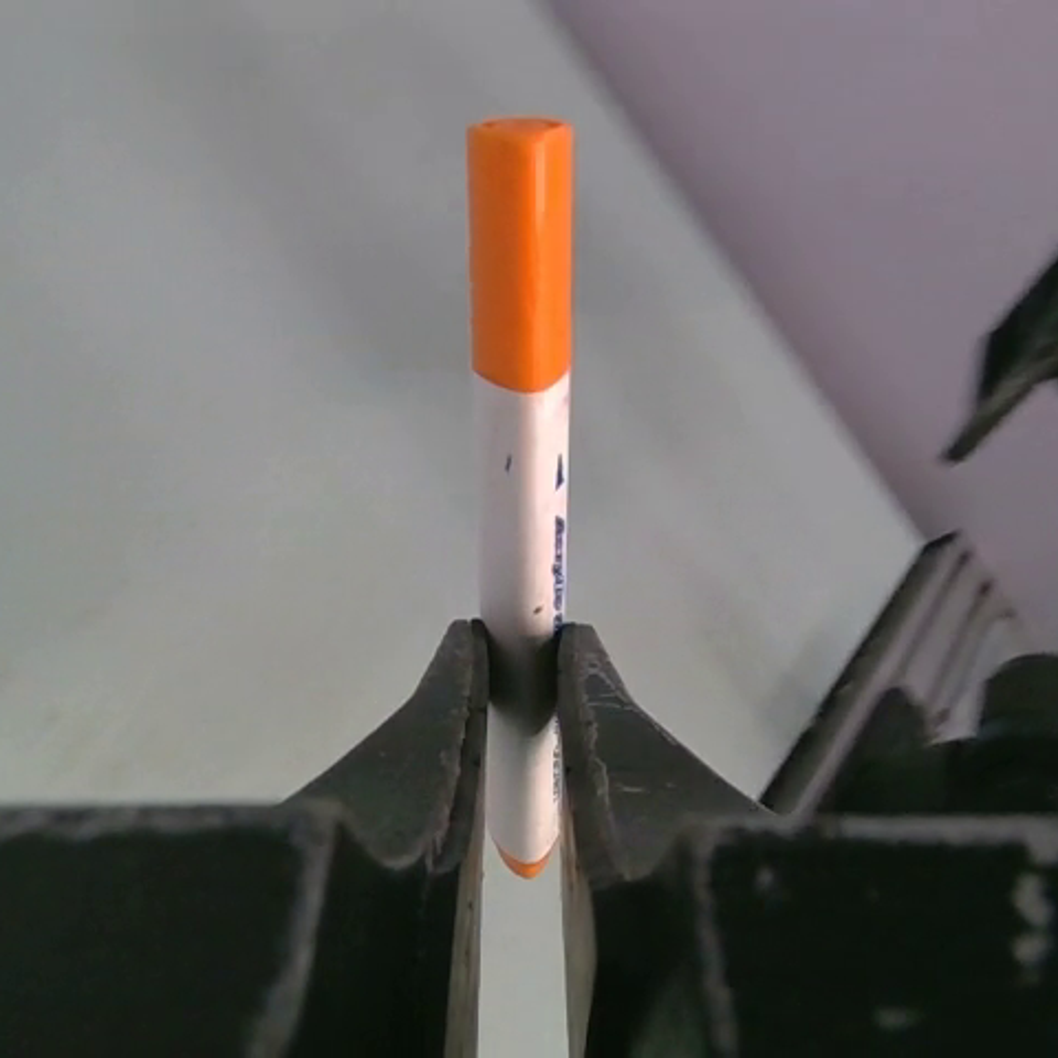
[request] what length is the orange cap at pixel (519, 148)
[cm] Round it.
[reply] 3 cm
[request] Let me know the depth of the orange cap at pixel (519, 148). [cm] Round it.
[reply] 10 cm
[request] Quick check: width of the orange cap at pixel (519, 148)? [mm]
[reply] 12 mm
